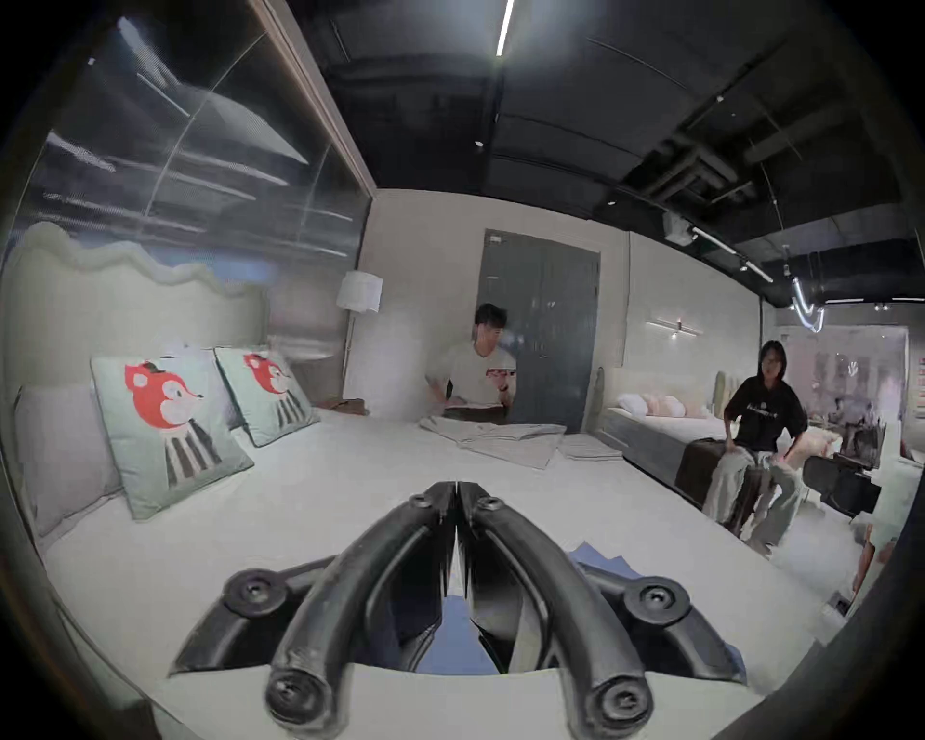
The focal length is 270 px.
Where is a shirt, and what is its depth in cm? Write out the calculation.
Position in the image: (460, 366)
Edges: (431, 366), (515, 383)
Size in the image = sqrt((515 - 431)^2 + (383 - 366)^2) = 86 px
True size ≈ 57.1 cm
Depth = focal length * true size / size in the image = 270 * 57.1 / 86 = 179.3 cm
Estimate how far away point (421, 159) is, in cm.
276.5
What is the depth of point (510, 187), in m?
2.60
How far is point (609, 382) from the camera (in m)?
2.81
